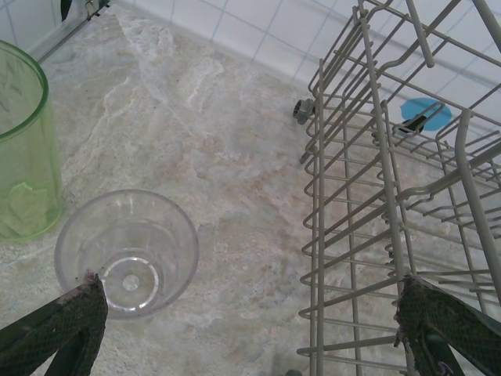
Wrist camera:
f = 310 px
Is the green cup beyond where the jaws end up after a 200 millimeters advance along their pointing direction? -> No
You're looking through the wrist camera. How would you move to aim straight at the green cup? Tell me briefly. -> Approximately 119 millimeters to the left and 23 millimeters up.
